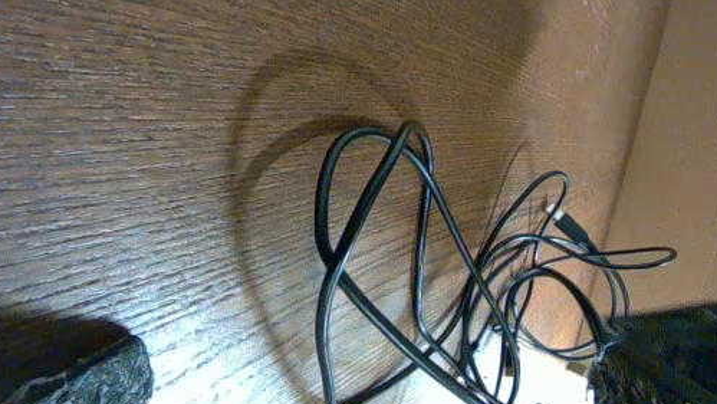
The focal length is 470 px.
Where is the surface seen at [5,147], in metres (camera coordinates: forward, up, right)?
(0.072, 0.008, -0.053)

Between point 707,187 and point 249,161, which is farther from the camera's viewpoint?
point 707,187

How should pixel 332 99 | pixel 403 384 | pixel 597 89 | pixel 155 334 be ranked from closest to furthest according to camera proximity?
pixel 155 334 → pixel 332 99 → pixel 403 384 → pixel 597 89

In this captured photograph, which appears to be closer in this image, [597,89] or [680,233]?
[597,89]

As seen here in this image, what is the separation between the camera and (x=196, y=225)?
10.4 centimetres

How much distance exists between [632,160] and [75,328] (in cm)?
97.9

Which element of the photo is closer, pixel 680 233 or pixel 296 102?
pixel 296 102

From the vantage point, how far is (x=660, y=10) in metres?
0.681

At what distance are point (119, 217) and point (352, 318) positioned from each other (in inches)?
3.86

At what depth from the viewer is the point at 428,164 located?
0.596 ft

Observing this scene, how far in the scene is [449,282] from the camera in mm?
238

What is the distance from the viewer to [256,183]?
11.4 centimetres

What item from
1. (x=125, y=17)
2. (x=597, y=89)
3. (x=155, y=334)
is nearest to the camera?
(x=125, y=17)

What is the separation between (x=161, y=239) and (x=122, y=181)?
15mm

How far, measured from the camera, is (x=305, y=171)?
0.417 ft

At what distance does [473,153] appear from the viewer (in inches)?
8.64

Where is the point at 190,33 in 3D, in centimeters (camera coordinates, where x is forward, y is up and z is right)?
(9.1, 3.2, -3.2)

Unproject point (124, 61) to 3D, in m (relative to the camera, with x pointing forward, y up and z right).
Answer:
(0.082, 0.024, -0.040)

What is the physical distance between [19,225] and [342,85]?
0.270 ft

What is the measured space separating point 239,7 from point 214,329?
7.5cm

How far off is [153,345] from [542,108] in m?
0.269

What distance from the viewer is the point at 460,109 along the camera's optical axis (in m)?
0.196

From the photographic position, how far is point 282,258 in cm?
12.9
